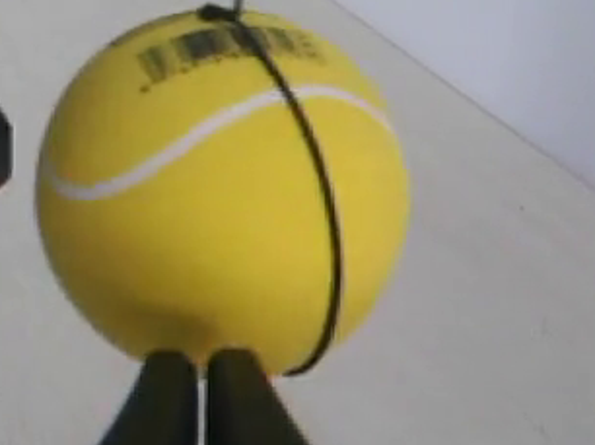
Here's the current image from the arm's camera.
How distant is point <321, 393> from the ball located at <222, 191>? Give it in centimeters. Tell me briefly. From the ball located at <222, 191> to point <321, 393> it is 24.5cm.
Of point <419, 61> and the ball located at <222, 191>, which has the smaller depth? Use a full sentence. Between point <419, 61> and the ball located at <222, 191>, the one that comes first in depth is the ball located at <222, 191>.
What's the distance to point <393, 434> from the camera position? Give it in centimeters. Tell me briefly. The estimated depth of point <393, 434> from the camera is 34.7cm.
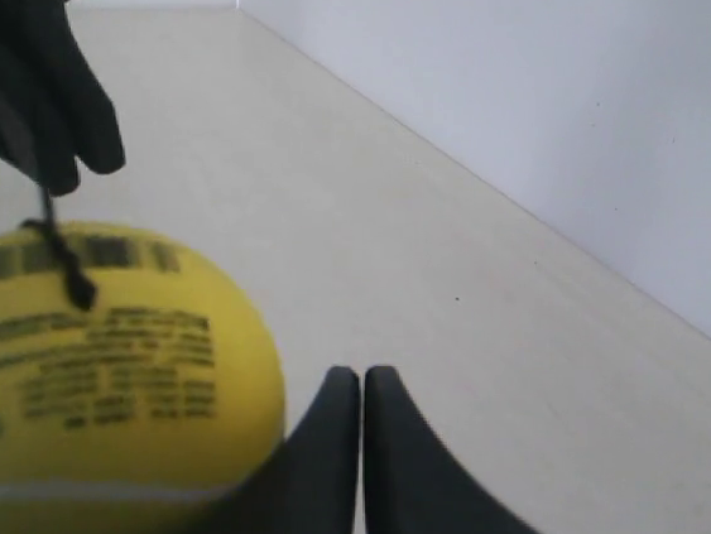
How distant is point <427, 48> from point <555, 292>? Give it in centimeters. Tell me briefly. From point <555, 292> to point <427, 48> it is 26.4cm.
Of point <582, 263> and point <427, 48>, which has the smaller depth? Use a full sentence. Between point <582, 263> and point <427, 48>, the one that comes first in depth is point <582, 263>.
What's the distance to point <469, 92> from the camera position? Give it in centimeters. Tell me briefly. The estimated depth of point <469, 92> from the camera is 54.2cm.
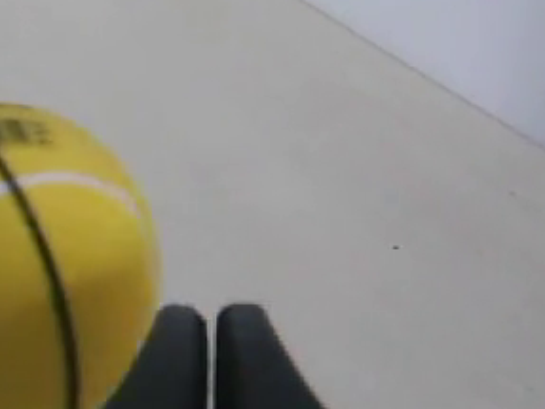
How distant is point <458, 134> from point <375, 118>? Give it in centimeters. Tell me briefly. From point <375, 118> to point <458, 134> it is 4.9cm.
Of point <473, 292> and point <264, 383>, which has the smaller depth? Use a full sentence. Between point <473, 292> and point <264, 383>, the one that comes first in depth is point <264, 383>.
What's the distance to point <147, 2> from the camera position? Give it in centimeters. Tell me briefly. The estimated depth of point <147, 2> from the camera is 68.5cm.
